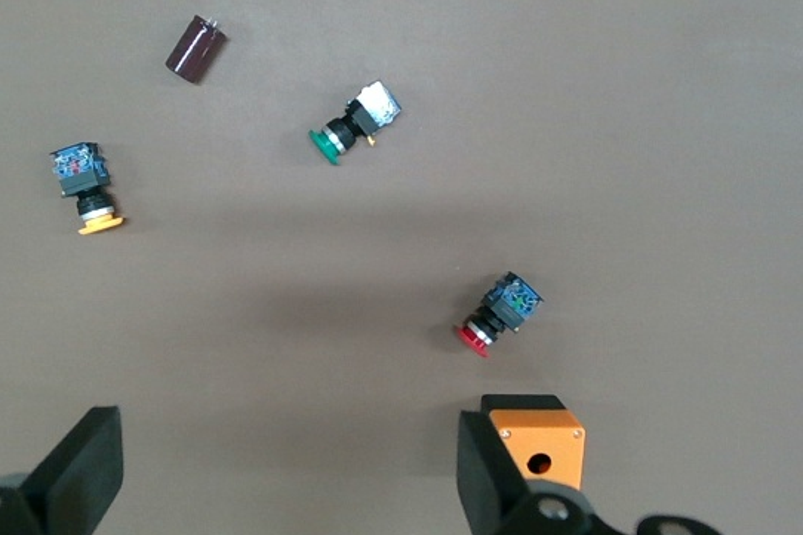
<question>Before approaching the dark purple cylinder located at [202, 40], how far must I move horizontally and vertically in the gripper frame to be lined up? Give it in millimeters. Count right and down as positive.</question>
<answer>(-97, -168)</answer>
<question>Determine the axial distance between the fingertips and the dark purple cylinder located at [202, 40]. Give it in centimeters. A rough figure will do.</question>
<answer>34</answer>
